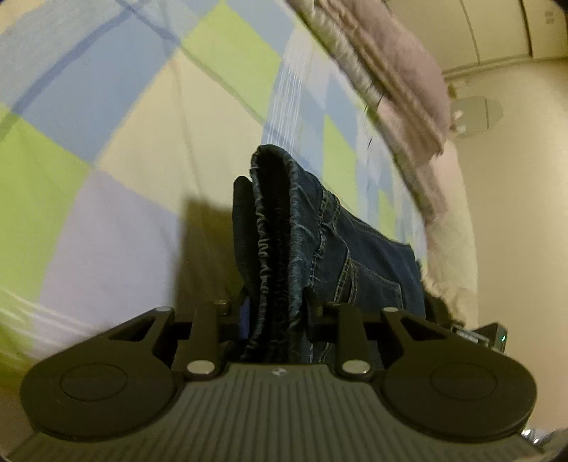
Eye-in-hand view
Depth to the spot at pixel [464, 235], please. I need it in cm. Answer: Around 120cm
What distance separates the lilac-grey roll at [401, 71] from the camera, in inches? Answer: Around 24in
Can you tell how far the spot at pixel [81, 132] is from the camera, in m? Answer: Around 0.13m
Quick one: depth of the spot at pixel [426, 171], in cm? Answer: Around 95cm
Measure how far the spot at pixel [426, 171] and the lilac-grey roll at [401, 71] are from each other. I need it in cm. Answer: Around 46cm
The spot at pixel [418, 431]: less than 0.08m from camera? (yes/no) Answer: Yes
